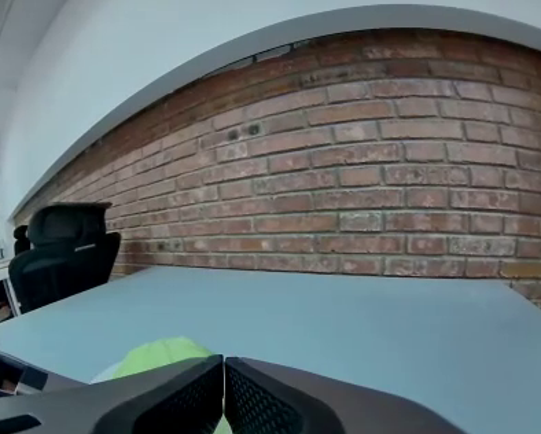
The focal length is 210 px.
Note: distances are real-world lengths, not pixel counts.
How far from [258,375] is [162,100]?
93.0cm

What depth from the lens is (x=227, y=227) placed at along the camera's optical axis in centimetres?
66.0

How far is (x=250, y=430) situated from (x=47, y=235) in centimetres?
77.4

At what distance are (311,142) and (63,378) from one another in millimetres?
643

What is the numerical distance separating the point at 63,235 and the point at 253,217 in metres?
0.63

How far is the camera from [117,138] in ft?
2.66

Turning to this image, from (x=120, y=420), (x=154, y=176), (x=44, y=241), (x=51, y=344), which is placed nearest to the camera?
(x=120, y=420)

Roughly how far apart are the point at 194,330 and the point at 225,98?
67.4cm

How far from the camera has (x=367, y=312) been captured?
0.35 m

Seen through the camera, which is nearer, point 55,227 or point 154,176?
point 55,227

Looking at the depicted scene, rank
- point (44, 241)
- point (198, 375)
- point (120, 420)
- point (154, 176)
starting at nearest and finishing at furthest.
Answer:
1. point (120, 420)
2. point (198, 375)
3. point (44, 241)
4. point (154, 176)

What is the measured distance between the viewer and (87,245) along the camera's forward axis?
54.2 cm

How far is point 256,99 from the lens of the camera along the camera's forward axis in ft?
2.00

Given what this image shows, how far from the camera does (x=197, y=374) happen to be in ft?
0.23

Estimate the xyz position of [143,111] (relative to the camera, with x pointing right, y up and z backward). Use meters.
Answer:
(-0.510, 0.471, -0.747)

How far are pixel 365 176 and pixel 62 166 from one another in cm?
164.6

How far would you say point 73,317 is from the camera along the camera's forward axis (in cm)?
29.9

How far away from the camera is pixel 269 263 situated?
621 mm

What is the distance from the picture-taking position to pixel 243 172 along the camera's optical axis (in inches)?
24.97

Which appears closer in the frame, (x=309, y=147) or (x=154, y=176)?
(x=309, y=147)

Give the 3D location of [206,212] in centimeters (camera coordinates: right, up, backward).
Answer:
(-21.4, 2.0, -68.2)

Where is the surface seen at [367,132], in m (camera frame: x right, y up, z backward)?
(0.253, 0.220, -0.528)

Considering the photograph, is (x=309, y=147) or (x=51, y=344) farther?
(x=309, y=147)
